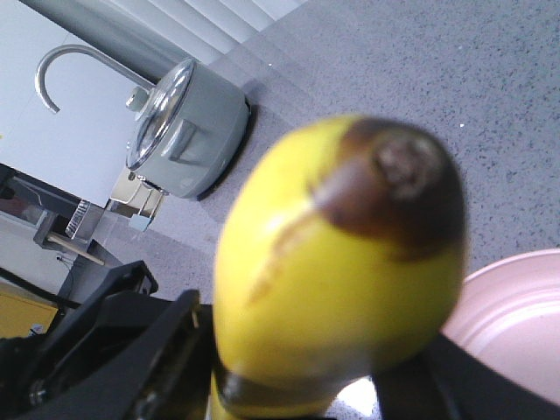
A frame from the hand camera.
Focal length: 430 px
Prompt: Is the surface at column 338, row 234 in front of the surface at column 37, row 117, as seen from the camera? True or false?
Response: true

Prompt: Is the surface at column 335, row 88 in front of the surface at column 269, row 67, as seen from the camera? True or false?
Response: true

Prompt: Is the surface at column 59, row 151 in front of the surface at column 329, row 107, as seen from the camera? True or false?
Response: false

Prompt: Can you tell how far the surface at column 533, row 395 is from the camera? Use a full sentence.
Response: The distance from the camera to the surface at column 533, row 395 comes out to 6.6cm.

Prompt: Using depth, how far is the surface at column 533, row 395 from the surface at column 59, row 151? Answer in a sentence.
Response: The segment joining the surface at column 533, row 395 and the surface at column 59, row 151 has a length of 163.8cm.

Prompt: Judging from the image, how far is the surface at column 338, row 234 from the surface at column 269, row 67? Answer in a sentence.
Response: A string stretched from the surface at column 338, row 234 to the surface at column 269, row 67 would measure 88.7cm.

